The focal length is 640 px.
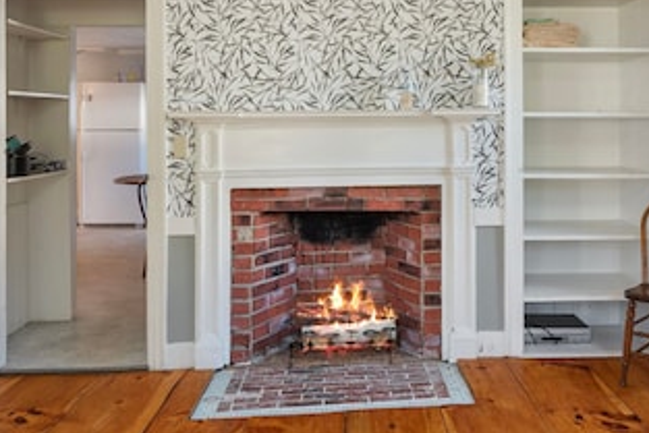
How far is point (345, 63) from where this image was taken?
11.3 feet

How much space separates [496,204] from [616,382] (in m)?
1.07

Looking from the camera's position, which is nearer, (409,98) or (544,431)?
(544,431)

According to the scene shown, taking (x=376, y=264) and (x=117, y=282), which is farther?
(x=117, y=282)

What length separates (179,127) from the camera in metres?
3.52

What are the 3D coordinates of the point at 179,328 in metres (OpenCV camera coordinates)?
(-0.77, 0.58, 3.67)

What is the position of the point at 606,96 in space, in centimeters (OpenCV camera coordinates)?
(179, -76, 386)

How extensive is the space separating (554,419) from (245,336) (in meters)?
1.63

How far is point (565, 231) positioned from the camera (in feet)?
12.0

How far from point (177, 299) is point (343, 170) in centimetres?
115

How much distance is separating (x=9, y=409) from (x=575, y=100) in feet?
11.5

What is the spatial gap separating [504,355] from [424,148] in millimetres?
1237

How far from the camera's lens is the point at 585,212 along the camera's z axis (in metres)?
3.98

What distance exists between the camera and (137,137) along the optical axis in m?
8.42

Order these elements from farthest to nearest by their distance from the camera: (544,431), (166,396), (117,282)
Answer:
(117,282) → (166,396) → (544,431)

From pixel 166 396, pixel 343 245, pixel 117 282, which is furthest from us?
pixel 117 282

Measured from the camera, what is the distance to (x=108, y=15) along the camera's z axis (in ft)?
14.0

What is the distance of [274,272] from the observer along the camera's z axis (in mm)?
3752

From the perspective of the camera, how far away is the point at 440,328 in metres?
3.58

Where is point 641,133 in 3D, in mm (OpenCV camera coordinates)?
(1901, -496, 3667)

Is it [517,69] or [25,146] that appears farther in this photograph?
[25,146]

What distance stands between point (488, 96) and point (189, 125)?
163 cm

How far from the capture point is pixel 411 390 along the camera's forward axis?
3232mm
